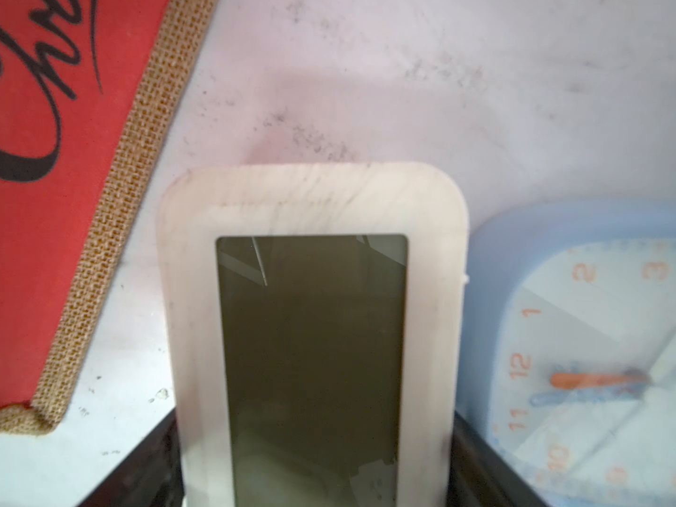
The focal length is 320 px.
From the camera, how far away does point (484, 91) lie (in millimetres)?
109

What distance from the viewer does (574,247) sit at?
0.295 feet

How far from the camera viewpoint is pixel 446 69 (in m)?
0.11

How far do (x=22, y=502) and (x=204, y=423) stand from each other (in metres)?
0.15

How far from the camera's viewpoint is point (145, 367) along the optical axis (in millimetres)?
127

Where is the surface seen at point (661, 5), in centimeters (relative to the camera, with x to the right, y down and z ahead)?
(10.0, -7.2, 10.6)

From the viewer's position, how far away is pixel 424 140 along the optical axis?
0.11 metres

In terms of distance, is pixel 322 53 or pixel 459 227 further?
pixel 322 53

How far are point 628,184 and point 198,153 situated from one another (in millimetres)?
150

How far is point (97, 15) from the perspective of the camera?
0.280 feet

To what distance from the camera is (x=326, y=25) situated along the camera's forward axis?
10.3 cm

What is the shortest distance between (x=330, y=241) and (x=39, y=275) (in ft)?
0.36

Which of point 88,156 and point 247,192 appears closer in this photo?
point 247,192

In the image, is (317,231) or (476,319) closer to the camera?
(317,231)

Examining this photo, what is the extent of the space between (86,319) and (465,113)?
0.16 meters

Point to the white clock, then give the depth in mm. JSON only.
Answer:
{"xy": [313, 195], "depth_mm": 67}

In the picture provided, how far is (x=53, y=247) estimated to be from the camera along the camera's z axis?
10.4 centimetres

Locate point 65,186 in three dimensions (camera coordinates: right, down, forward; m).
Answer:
(-0.092, -0.021, 0.098)
